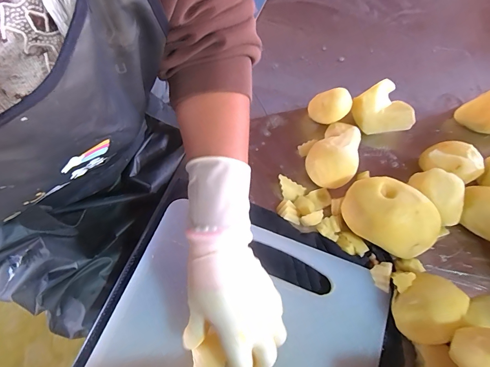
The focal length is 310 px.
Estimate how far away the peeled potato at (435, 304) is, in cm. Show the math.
Endpoints: (450, 281), (407, 338)
True span ≈ 7.2 cm
Apparent span = √((450 - 407)² + (338 - 281)²) = 71 px
Depth = focal length · true span / apparent span = 310 · 7.2 / 71 = 31.4 cm
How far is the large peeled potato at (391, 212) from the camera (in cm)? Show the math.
Endpoints: (347, 189), (437, 240)
True span ≈ 11.8 cm
Apparent span = √((437 - 347)² + (240 - 189)²) = 103 px
Depth = focal length · true span / apparent span = 310 · 11.8 / 103 = 35.5 cm
